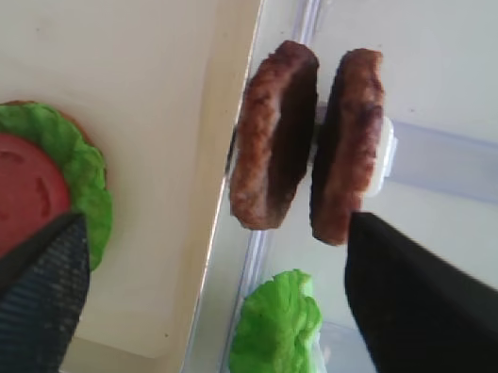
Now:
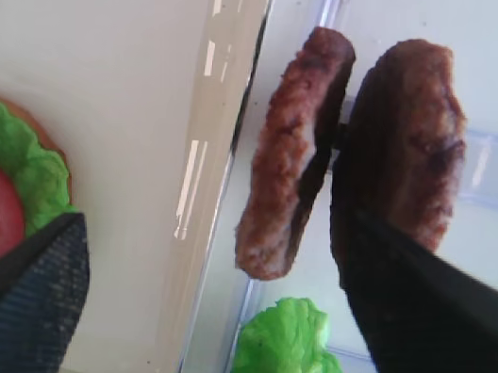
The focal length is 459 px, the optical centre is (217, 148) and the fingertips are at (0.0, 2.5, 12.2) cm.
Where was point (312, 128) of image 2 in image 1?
[278, 101]
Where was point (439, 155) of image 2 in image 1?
[363, 114]
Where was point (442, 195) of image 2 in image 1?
[367, 141]
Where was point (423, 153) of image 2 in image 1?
[352, 113]
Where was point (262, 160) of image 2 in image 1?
[244, 123]
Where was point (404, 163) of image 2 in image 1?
[341, 123]
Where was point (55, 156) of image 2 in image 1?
[94, 151]
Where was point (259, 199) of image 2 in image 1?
[243, 152]
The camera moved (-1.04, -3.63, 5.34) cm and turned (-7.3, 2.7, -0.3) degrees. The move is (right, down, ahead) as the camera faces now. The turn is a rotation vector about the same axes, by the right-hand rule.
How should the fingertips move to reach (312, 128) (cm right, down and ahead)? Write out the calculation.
In image 1: (278, 101)
Lens distortion: small
With the camera's turn undone = (278, 101) rotated by (7.3, -2.7, 0.3) degrees = (258, 41)
Parallax in y = 41 - 128 = -87 px
Pixels from centre = 41 - 148 = -107 px
Depth = (focal length * move down - pixels from centre * move ahead) / parallax = (459 * (-3.63) - (-107) * 5.34) / (-87) = (-1666.17 - (-571.38)) / (-87) = -1094.79 / (-87) = 12.6 cm
Right of the camera = (x - centre x) * depth / focal length = (312 - 217) * 12.6 / 459 = 2.6 cm
Down from the camera = (y - centre y) * depth / focal length = (128 - 148) * 12.6 / 459 = -0.5 cm
Offset = (right, down, depth) - fingertips = (2.6, -0.5, 12.6) - (0.0, 2.5, 12.2) = (2.6, -3.0, 0.4) cm
Would closing now pinch that exact spot? no
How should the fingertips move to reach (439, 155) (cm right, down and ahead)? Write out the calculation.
In image 1: (363, 114)
Lens distortion: small
With the camera's turn undone = (363, 114) rotated by (7.3, -2.7, 0.3) degrees = (342, 56)
Parallax in y = 56 - 155 = -99 px
Pixels from centre = 56 - 148 = -92 px
Depth = (focal length * move down - pixels from centre * move ahead) / parallax = (459 * (-3.63) - (-92) * 5.34) / (-99) = (-1666.17 - (-491.28)) / (-99) = -1174.89 / (-99) = 11.9 cm
Right of the camera = (x - centre x) * depth / focal length = (439 - 217) * 11.9 / 459 = 5.8 cm
Down from the camera = (y - centre y) * depth / focal length = (155 - 148) * 11.9 / 459 = 0.2 cm
Offset = (right, down, depth) - fingertips = (5.8, 0.2, 11.9) - (0.0, 2.5, 12.2) = (5.8, -2.3, -0.3) cm
Would closing now pinch that exact spot? no
